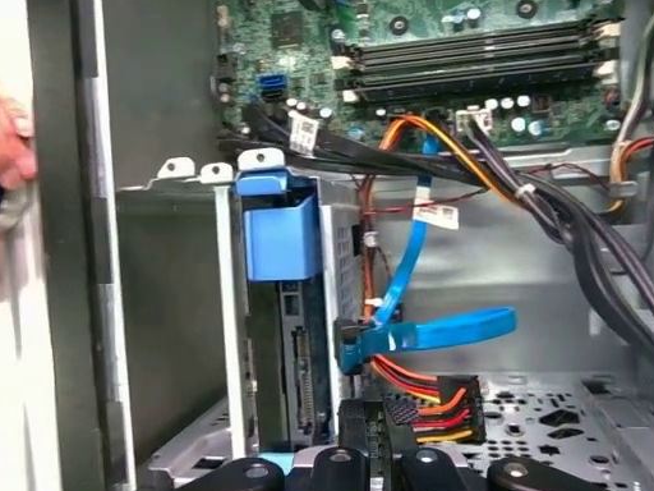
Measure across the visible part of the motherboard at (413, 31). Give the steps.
Real span: about 24.0 cm
Endpoints: (220, 31), (618, 31)
Span in the image = 618 - 220 = 398 px
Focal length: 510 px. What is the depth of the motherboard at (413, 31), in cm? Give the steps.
Depth = focal length * real span / span in the image = 510 * 24.0 / 398 = 30.8 cm
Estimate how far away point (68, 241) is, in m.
0.18
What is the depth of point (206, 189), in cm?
21.2
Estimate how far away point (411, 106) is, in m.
0.30
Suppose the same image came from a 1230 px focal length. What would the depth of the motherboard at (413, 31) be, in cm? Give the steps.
Depth = focal length * real span / span in the image = 1230 * 24.0 / 398 = 74.2 cm
